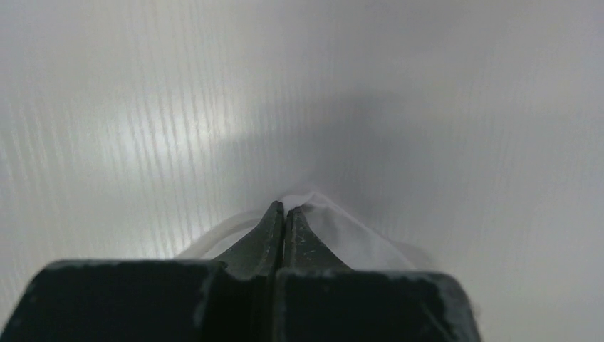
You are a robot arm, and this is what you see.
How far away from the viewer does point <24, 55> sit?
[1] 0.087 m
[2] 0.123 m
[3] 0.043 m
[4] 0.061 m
2
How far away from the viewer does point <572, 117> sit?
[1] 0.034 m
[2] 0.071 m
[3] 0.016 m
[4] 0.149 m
4
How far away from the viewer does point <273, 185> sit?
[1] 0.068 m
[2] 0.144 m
2
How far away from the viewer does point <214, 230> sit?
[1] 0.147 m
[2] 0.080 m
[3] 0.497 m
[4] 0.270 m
1
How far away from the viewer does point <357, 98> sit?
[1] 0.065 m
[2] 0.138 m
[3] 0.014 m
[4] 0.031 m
2
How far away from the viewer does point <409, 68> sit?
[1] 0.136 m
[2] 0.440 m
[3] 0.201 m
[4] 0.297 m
1
